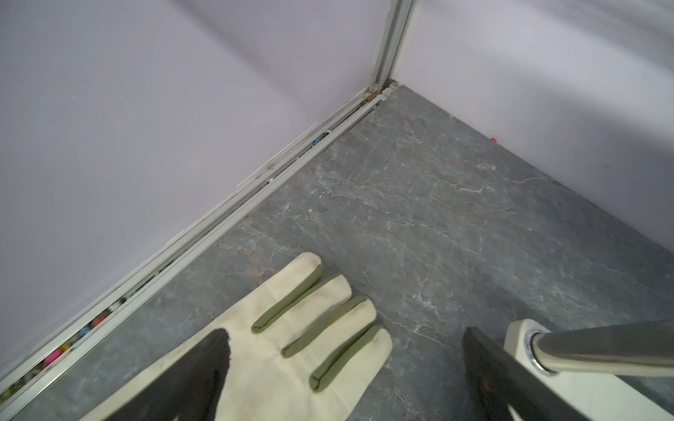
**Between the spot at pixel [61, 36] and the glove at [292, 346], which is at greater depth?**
The glove at [292, 346]

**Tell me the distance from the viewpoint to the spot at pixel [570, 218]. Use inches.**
14.0 in

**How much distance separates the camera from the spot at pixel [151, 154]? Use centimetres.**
22.1 cm

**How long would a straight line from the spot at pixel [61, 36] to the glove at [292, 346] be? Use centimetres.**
25.2 cm

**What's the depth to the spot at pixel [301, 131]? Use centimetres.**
39.3 cm

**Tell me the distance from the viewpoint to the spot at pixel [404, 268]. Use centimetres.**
28.0 cm

